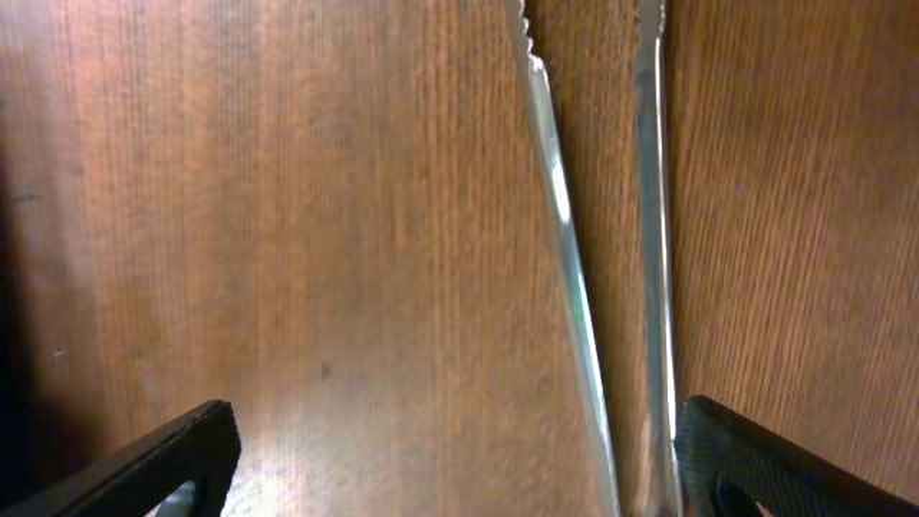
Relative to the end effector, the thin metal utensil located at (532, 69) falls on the right.
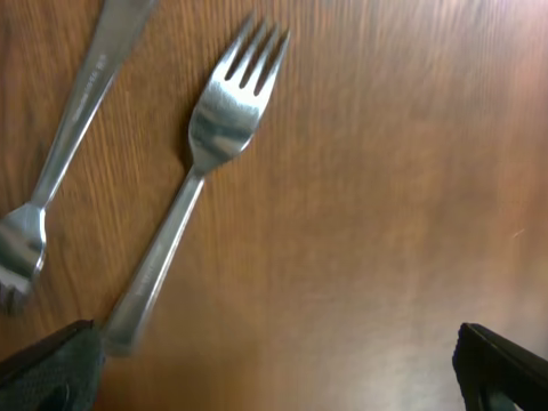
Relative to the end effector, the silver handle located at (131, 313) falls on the left.
